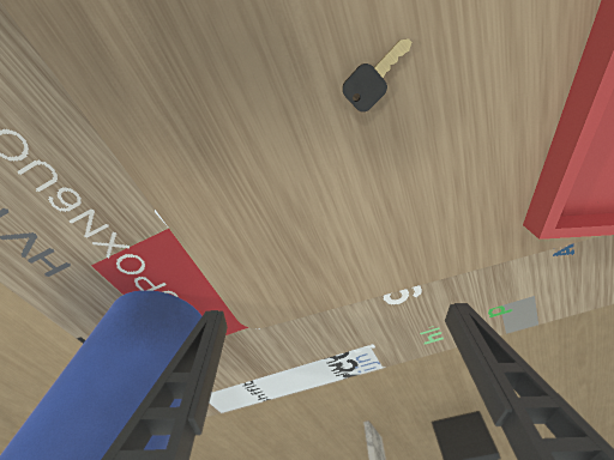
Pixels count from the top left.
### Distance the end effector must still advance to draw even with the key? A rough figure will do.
3 in

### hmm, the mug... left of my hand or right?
Left

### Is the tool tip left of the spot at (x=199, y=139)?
No

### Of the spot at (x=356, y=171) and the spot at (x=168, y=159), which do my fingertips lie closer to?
The spot at (x=356, y=171)

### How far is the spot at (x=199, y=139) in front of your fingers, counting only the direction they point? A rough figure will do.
4 in

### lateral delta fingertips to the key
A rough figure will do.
1 in to the right

